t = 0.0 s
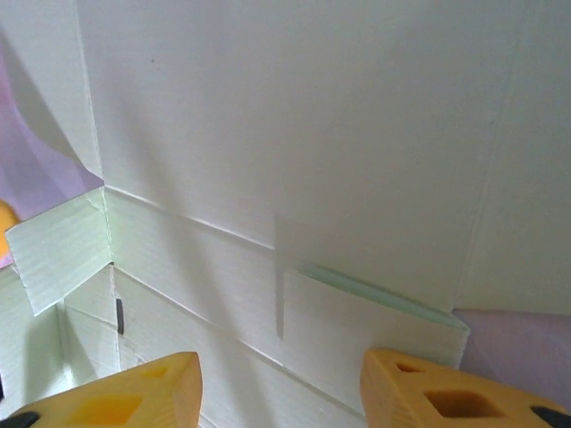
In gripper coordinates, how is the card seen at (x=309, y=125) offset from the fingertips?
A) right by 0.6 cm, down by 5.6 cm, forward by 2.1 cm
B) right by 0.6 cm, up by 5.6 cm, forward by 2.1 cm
B
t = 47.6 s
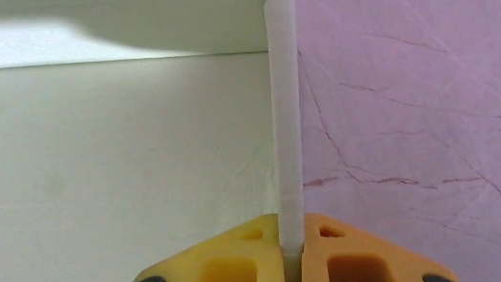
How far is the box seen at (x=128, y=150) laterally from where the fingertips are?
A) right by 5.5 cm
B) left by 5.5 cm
B
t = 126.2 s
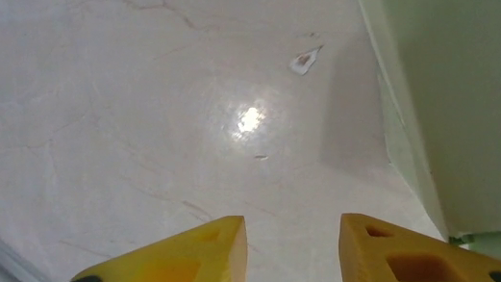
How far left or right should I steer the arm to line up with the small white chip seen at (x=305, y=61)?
right by 0.4 cm
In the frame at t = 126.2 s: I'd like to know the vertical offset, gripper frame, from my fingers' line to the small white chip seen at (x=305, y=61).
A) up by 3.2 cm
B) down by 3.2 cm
A
